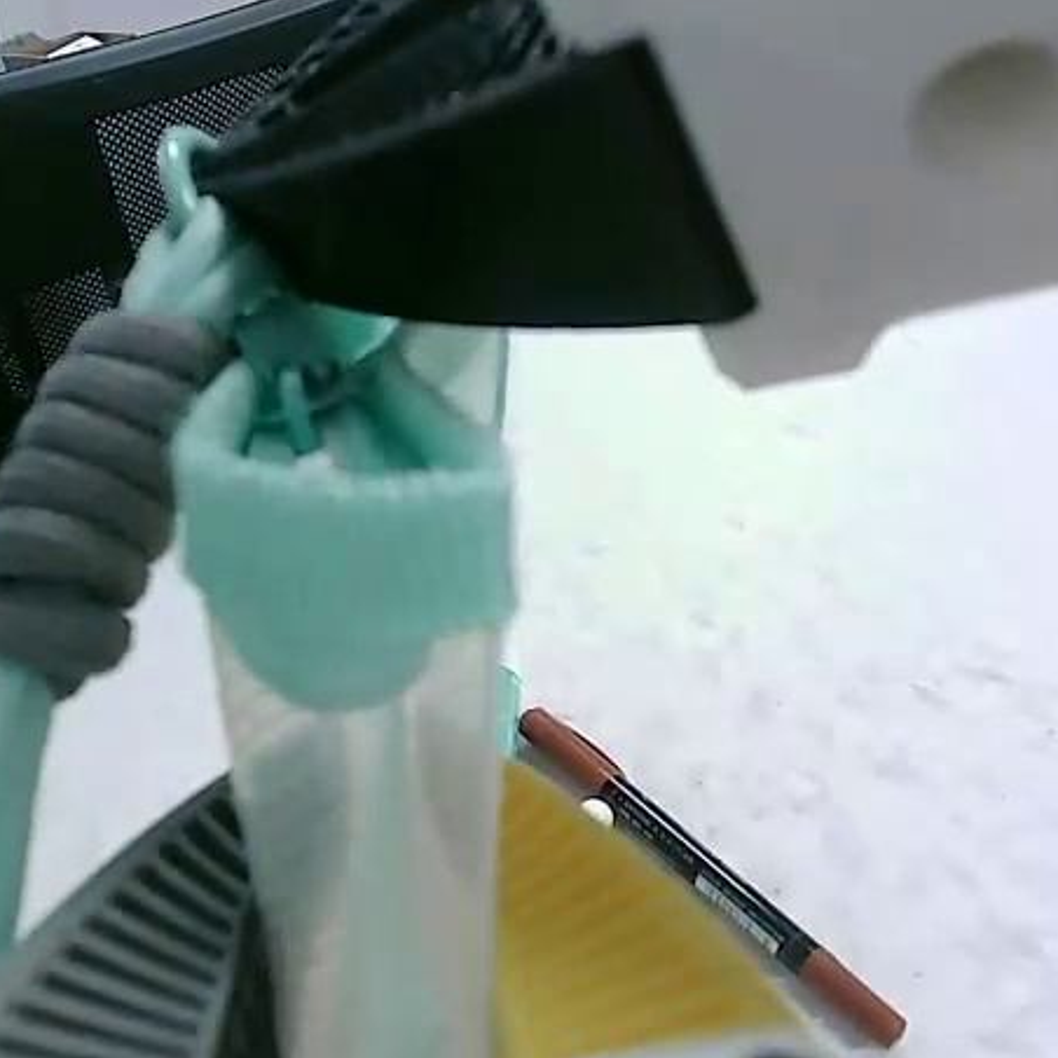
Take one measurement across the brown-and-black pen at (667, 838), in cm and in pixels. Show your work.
Physical size ≈ 14.1 cm
Endpoints: (525, 712), (896, 1041)
Size in the image = sqrt((896 - 525)^2 + (1041 - 712)^2) = 496 px
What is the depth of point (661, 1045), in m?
0.081
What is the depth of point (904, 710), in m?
0.336
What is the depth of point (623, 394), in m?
0.529
